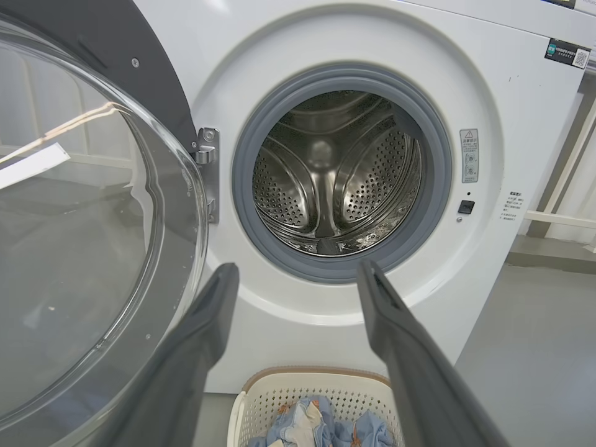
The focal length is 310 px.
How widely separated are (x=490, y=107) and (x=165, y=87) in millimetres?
386

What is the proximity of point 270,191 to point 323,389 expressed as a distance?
42.1cm

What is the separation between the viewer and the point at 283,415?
51.6 centimetres

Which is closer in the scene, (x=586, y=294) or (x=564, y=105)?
(x=564, y=105)

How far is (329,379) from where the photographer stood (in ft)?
1.778

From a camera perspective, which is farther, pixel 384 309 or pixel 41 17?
pixel 41 17

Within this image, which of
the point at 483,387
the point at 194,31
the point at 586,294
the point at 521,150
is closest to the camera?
the point at 194,31

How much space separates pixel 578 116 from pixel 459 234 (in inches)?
42.16

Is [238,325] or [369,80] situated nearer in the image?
[369,80]

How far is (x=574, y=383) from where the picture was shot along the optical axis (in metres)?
0.732

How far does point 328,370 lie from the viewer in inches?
21.18

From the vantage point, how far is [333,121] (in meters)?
0.664

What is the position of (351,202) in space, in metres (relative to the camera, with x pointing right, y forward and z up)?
(0.130, 0.753, 0.052)

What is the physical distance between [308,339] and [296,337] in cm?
2.2

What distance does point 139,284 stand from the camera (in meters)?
0.334

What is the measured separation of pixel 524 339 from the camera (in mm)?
863

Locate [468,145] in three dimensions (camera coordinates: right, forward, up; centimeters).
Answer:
(23.4, 41.6, 10.7)

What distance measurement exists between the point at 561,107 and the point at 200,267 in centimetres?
48.9

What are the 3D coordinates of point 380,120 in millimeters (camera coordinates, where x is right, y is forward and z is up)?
(184, 681, 229)

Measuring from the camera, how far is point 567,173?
3.865 ft

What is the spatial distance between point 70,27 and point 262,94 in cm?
21.4

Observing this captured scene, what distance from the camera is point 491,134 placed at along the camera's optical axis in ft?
1.337

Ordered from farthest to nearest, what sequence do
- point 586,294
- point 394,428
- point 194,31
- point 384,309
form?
point 586,294 > point 394,428 > point 194,31 > point 384,309
